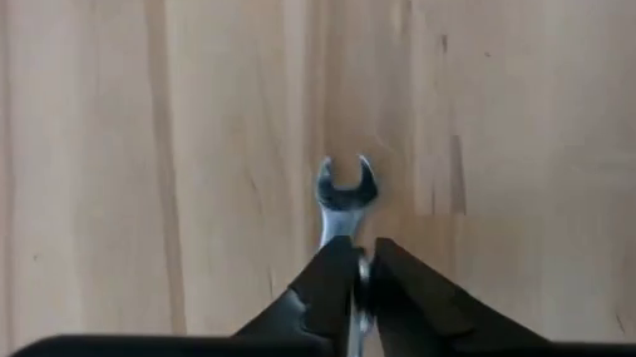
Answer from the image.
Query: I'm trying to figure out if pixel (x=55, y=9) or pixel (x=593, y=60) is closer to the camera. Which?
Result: pixel (x=593, y=60)
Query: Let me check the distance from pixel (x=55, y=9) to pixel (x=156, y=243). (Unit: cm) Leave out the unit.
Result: 9.8
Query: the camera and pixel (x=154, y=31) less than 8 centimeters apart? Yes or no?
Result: No.
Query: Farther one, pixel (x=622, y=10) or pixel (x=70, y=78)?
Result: pixel (x=70, y=78)
